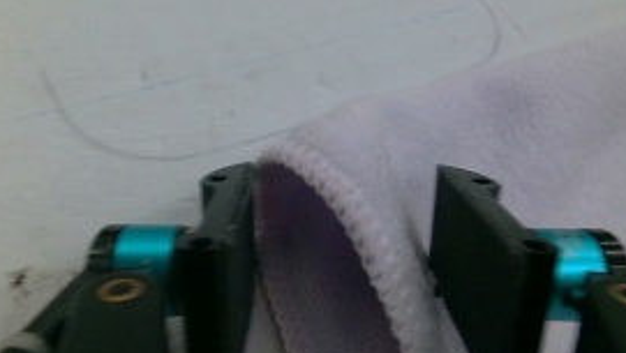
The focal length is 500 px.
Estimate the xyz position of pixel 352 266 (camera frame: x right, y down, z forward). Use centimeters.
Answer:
(0.7, 1.7, 9.3)

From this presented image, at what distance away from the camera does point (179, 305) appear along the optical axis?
7.2 centimetres

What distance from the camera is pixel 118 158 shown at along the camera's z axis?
115 mm

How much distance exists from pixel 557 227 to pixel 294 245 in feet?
0.218

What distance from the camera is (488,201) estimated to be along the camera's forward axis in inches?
3.32

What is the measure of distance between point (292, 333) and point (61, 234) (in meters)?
0.054

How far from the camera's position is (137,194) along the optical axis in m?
0.111

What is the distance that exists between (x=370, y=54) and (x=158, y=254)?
0.337 ft

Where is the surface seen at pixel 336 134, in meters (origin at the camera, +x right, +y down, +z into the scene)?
(0.005, -0.009, 0.105)

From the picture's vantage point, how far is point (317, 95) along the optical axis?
14.0 cm

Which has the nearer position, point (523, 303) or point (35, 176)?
point (523, 303)

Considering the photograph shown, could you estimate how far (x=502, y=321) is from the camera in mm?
74

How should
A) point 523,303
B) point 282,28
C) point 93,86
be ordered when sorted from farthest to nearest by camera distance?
point 282,28, point 93,86, point 523,303

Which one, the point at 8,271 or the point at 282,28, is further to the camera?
the point at 282,28

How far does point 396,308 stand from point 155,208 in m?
0.059

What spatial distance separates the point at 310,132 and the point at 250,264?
3.3 cm

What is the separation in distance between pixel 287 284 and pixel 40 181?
2.41 inches

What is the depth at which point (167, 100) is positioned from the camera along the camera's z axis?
127mm

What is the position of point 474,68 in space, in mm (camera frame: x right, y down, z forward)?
(51, -34, 161)

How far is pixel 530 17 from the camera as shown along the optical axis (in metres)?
0.183

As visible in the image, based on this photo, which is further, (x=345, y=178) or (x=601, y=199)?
(x=601, y=199)

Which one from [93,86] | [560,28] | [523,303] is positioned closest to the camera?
[523,303]

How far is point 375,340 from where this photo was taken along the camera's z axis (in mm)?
87
